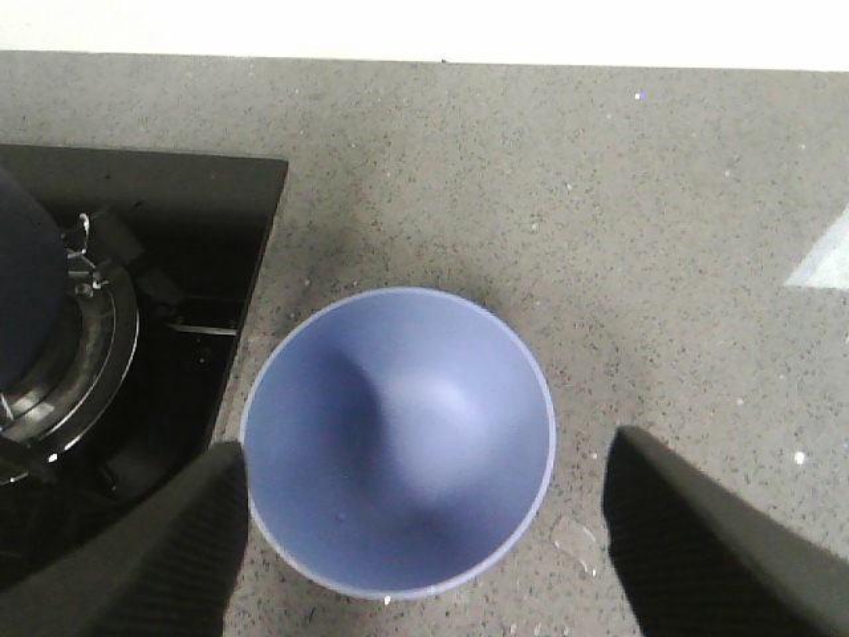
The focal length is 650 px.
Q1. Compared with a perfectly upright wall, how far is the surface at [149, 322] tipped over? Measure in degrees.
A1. 88

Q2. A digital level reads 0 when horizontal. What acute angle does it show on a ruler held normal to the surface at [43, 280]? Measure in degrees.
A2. 2

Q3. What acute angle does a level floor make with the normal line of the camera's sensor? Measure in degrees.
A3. 64

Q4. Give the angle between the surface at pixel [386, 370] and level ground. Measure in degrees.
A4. 58

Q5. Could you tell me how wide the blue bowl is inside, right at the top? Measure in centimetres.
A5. 13.8

